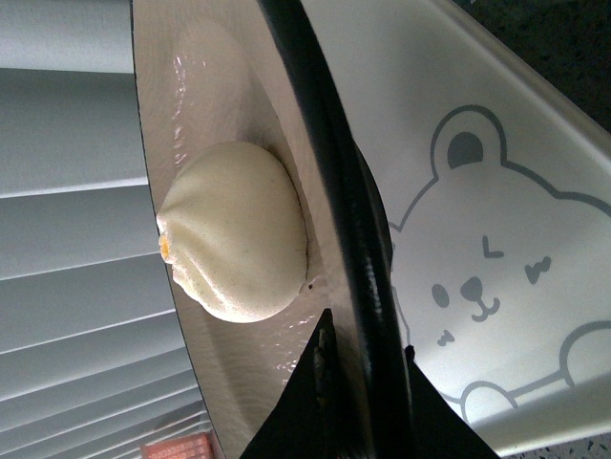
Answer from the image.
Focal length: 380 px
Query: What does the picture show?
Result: A pale bun sits on a beige, dark-rimmed plate or tray, beside a white surface with a grey cartoon bear drawing, with dark gripper tips at the edge.
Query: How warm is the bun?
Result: The photo can't show how warm the bun is.
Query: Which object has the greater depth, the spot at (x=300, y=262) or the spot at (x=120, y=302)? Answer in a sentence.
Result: From the camera's viewpoint, the farther of the spot at (x=300, y=262) and the spot at (x=120, y=302) is the spot at (x=120, y=302).
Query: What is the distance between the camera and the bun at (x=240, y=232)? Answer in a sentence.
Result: The estimated depth of the bun at (x=240, y=232) from the camera is 4.6 inches.
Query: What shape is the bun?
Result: Rounded, with a pleated top
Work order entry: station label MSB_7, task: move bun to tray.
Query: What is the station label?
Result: The station label is MSB_7.
